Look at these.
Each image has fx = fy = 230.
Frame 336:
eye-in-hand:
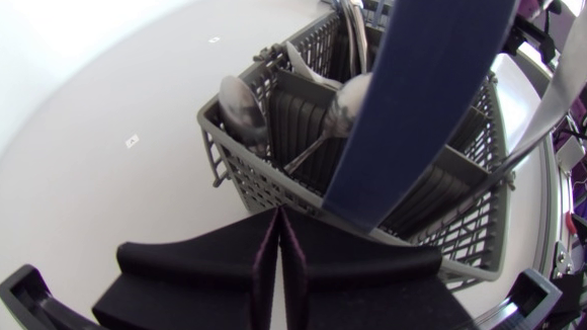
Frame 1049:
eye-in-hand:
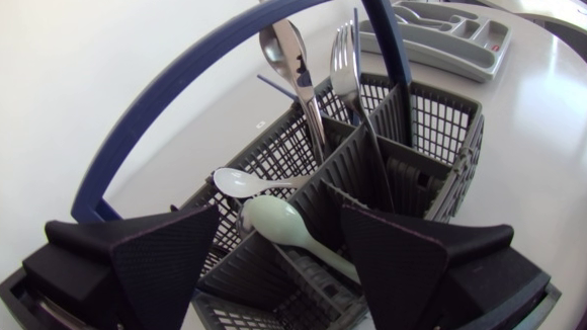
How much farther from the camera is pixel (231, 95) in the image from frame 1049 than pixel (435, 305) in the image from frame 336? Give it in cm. 57.6 cm
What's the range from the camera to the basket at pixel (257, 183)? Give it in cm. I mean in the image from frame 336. approx. 13.3 cm
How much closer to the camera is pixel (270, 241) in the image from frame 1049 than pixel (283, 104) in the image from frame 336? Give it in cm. 3.4 cm
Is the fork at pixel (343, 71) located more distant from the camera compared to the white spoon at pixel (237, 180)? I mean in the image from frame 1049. nope
